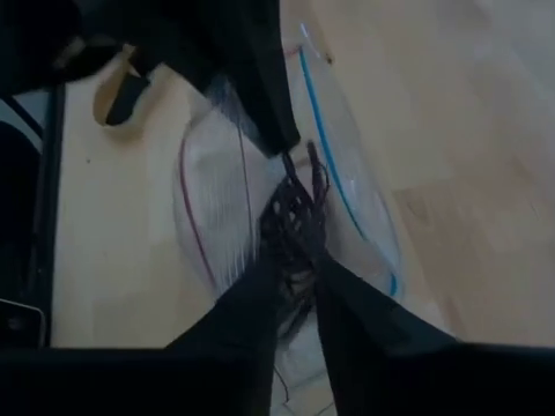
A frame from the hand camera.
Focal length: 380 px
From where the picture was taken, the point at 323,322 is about 0.091 meters away.
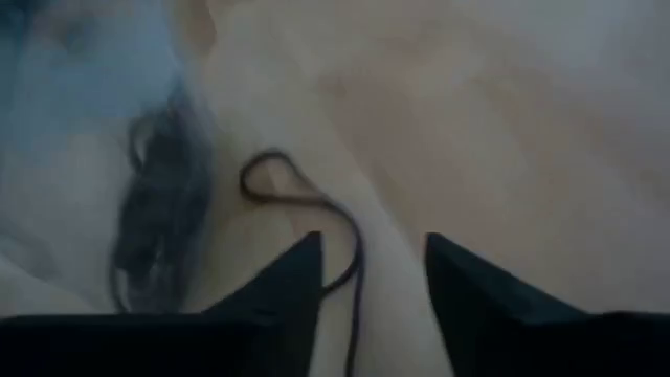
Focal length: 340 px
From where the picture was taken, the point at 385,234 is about 0.145 meters away.
